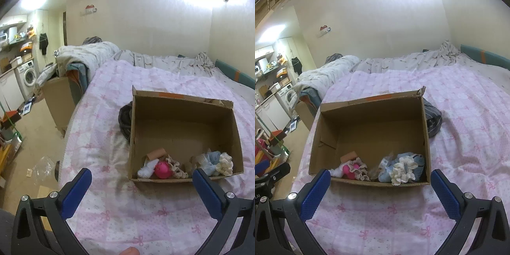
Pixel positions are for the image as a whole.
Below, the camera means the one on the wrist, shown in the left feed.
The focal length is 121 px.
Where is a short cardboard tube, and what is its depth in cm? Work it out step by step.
Location: (155, 154)
Opposite edges: (146, 158), (165, 150)
Size in pixels = sqrt((165 - 146)^2 + (158 - 150)^2) = 21 px
True size ≈ 5.5 cm
Distance from the camera = focal length * true size / size in pixels = 121 * 5.5 / 21 = 31.7 cm
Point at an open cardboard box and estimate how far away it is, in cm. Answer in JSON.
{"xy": [184, 125], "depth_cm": 36.1}
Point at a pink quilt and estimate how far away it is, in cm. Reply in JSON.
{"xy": [108, 121], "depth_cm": 42.4}
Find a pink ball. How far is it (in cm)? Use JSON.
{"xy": [163, 170], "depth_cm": 27.3}
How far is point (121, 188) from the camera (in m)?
0.257
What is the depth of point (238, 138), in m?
0.246
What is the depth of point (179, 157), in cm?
32.1
